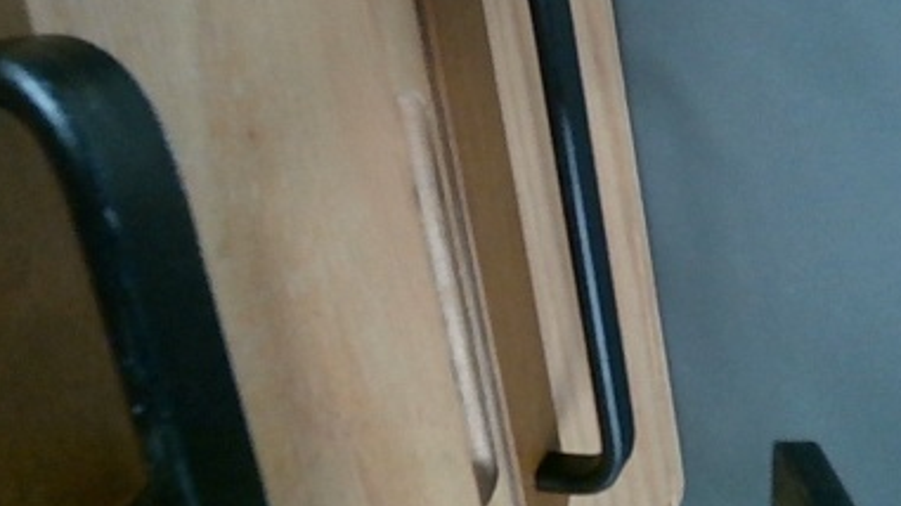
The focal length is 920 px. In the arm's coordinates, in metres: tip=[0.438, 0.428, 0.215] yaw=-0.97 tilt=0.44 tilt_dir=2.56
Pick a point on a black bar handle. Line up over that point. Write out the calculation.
Black bar handle: pixel (95, 124)
Where the gripper would land: (767, 117)
Offset right in the image ≈ -0.029 m
Offset up in the image ≈ 0.068 m
Image right, in the arm's axes = (cos(yaw), sin(yaw)) = (cos(-0.97), sin(-0.97)) = (0.565, -0.825)
Image up, in the arm's axes = (-sin(yaw), cos(yaw)) = (0.825, 0.565)
Move = offset right × image right + offset up × image up = -0.029 × (0.565, -0.825) + 0.068 × (0.825, 0.565) = (0.040, 0.062) m
Target = tip + move = (0.438, 0.428) + (0.040, 0.062) = (0.478, 0.490) m
Distance to move = √(0.040² + 0.062²) = 0.074 m
Lined up already (within 0.02 m)? 0.074 ≥ 0.02, so no
